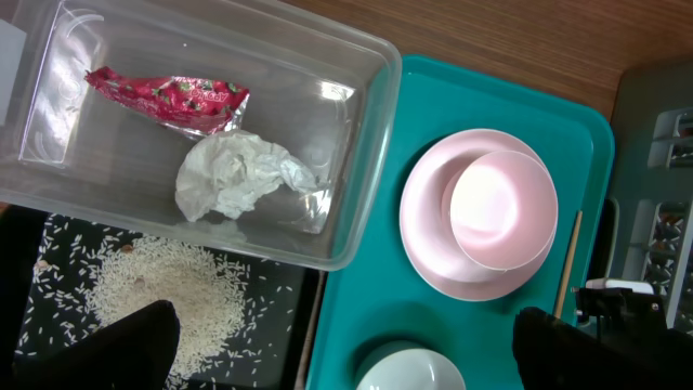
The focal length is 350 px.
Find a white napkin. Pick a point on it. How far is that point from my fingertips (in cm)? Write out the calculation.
Where the fingertips would meet: pixel (344, 320), depth ~ 9.5 cm
White napkin: pixel (236, 167), depth ~ 31.0 cm
Ahead = object depth - fingertip depth = 31.0 - 9.5 = 21.5 cm
Right of the fingertips ~ -9.7 cm
Down from the fingertips ~ -5.9 cm
Total distance = sqrt(ahead**2 + right**2 + down**2) = sqrt(21.5**2 + (-9.7)**2 + (-5.9)**2) = 24.3 cm
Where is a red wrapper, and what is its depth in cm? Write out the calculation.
Location: (193, 104)
Edge pixels: (162, 124), (168, 76)
Span in the image = sqrt((168 - 162)**2 + (124 - 76)**2) = 48 px
True span ~ 4.3 cm
Distance = focal length * true span / span in the image = 350 * 4.3 / 48 = 31.4 cm
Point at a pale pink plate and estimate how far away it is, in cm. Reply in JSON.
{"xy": [431, 249], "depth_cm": 38.4}
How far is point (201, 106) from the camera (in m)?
0.321
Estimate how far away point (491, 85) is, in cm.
38.9
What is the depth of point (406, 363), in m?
0.382
